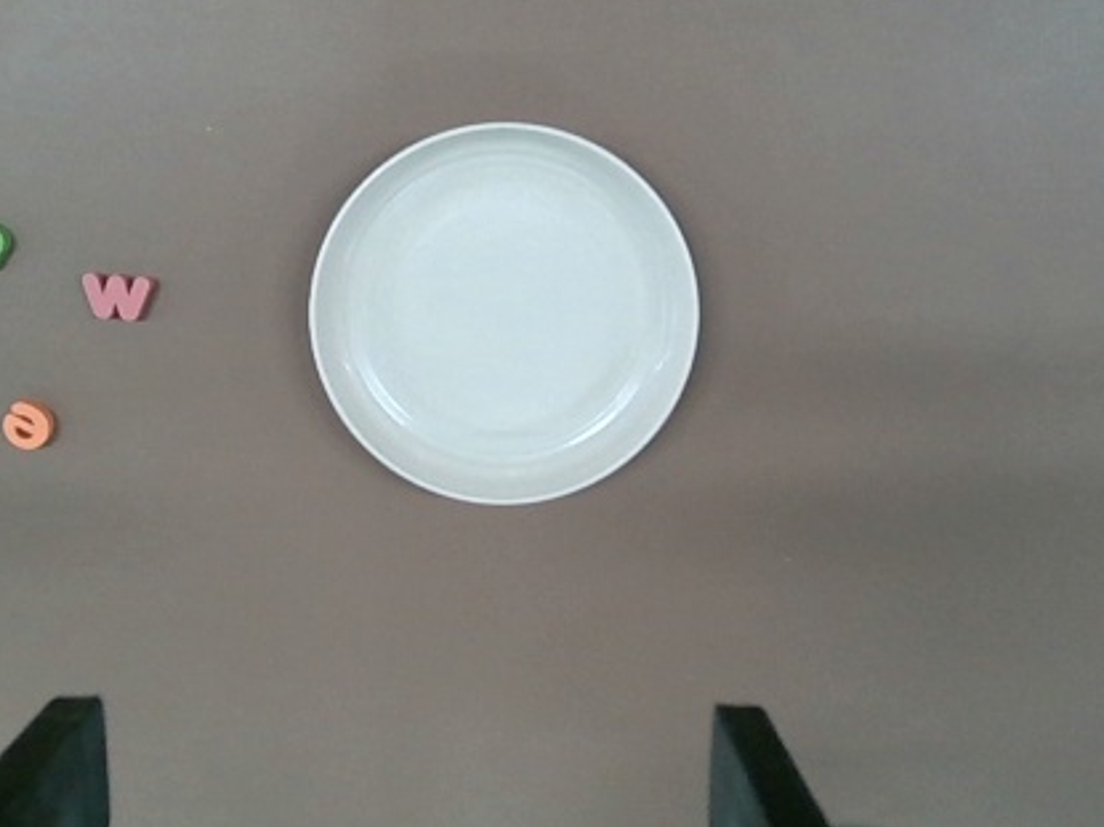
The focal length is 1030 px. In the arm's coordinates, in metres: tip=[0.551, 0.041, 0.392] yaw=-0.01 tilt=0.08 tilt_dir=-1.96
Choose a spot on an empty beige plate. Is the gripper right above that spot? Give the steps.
Empty beige plate: at (506, 315)
Going straight down, the gripper lands at: (478, 326)
Error right in the picture ≈ 0.015 m
Error up in the picture ≈ 0.005 m
Picture right, in the arm's axes = (cos(yaw), sin(yaw)) = (cos(-0.01), sin(-0.01)) = (1.000, -0.010)
Picture up, in the arm's axes = (-sin(yaw), cos(yaw)) = (0.010, 1.000)
Move = error right × picture right + error up × picture up = 0.015 × (1.000, -0.010) + 0.005 × (0.010, 1.000) = (0.015, 0.005) m
Goal = tip + move = (0.551, 0.041) + (0.015, 0.005) = (0.566, 0.046) m
Length of the move = √(0.015² + 0.005²) = 0.016 m
Lined up (within 0.02 m)? 0.016 < 0.02, so yes
